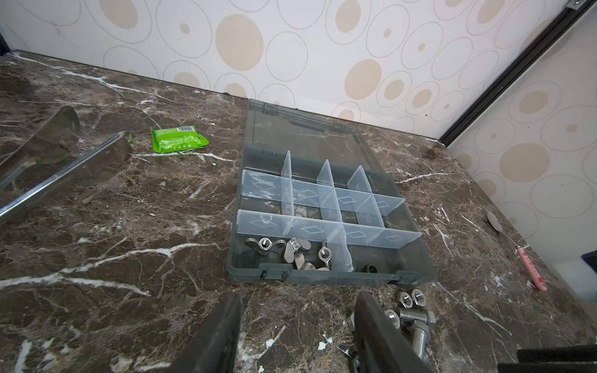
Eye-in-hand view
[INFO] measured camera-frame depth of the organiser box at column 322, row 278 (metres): 0.27
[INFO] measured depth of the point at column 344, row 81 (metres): 0.58
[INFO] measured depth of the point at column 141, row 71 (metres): 0.48
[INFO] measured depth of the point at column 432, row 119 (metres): 0.73
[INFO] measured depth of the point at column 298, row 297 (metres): 0.28
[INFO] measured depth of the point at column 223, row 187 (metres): 0.34
